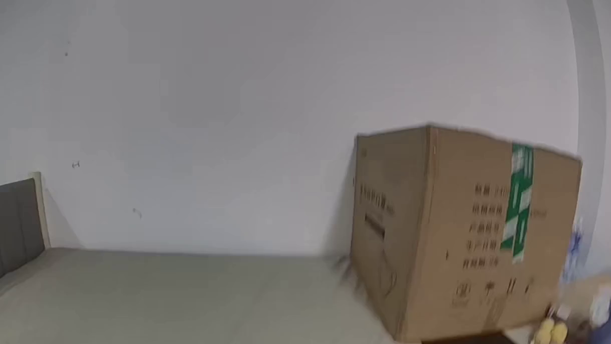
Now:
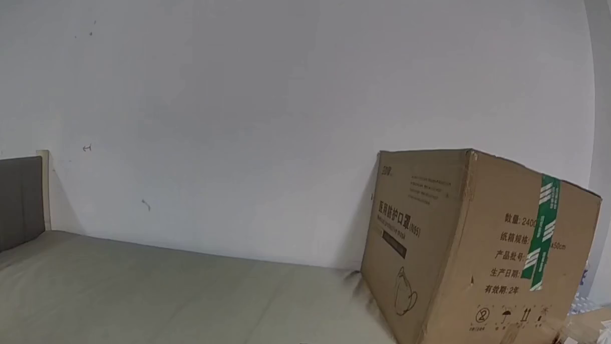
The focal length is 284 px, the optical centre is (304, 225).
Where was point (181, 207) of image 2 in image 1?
[170, 211]
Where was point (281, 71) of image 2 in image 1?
[251, 69]
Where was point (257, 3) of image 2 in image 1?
[221, 5]
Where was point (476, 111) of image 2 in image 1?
[451, 86]
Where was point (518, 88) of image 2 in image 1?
[493, 59]
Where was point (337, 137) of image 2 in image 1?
[312, 127]
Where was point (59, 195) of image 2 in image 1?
[54, 214]
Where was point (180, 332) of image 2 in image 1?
[173, 329]
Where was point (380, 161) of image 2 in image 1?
[358, 144]
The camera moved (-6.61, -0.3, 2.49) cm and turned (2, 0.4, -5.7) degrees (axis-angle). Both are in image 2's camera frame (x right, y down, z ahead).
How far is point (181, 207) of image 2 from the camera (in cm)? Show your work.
Match in image 1: (170, 211)
Lens distortion: too large to triangulate
Depth ≈ 108.4 cm
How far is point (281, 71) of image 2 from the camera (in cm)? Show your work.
Match in image 1: (251, 69)
Lens distortion: too large to triangulate
Depth ≈ 98.0 cm
